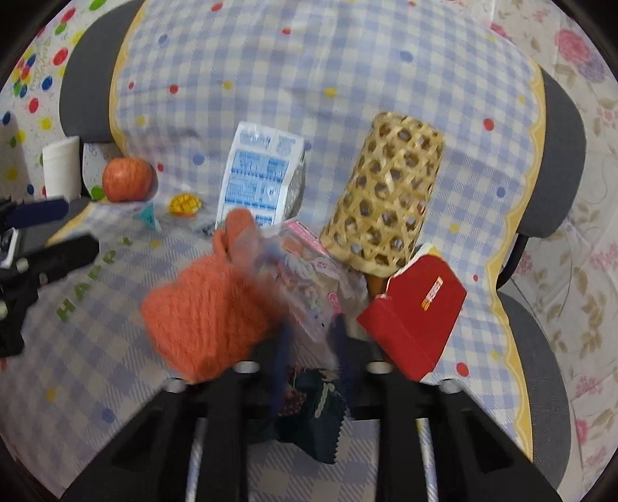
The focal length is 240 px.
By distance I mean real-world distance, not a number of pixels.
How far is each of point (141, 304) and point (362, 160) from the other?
0.698ft

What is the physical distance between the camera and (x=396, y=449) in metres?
0.043

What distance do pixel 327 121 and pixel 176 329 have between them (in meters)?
0.233

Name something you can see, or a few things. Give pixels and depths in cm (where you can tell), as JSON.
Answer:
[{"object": "dark wrapper", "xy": [313, 417], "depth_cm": 9.1}, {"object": "red box", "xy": [413, 320], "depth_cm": 17.3}, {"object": "basket", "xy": [382, 193], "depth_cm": 17.6}, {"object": "pink wrapper", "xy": [309, 270]}]

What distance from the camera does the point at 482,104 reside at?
0.171 meters

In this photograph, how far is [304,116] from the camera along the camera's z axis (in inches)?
8.66

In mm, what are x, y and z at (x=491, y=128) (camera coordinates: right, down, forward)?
(207, -155, 181)

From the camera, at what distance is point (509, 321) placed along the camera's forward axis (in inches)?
8.59

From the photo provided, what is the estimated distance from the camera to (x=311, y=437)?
0.280 feet

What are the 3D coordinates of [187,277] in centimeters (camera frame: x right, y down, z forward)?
(-6.7, 0.8, 11.7)

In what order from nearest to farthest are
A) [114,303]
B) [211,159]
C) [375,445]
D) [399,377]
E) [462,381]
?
[399,377]
[375,445]
[114,303]
[462,381]
[211,159]

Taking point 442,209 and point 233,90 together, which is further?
point 442,209

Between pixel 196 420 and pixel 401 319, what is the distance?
0.500 feet

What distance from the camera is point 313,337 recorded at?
0.401ft

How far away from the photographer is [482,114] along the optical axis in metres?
0.177

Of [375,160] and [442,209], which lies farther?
[442,209]

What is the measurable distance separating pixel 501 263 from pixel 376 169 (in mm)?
280

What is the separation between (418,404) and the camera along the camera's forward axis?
6.3 cm
